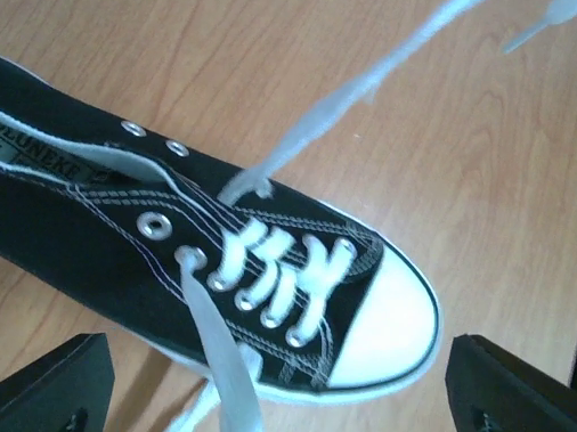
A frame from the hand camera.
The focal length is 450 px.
Question: Is 2 cm of forward travel too little to carry the fingertips to the point where they line up with the black canvas sneaker? Answer in JSON.
Answer: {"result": true}

Question: Which direction, right or left, would a robot push the white toe cap seen at (392, 331) to get it to the black canvas sneaker? Answer in JSON.
Answer: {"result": "left"}

Question: Toward the black canvas sneaker, does the white toe cap seen at (392, 331) need to move up or down in the image? Answer in JSON.
Answer: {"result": "up"}

Question: to bring the white toe cap seen at (392, 331) to the black canvas sneaker, closer to camera or farther from camera? Answer in JSON.
Answer: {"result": "closer"}

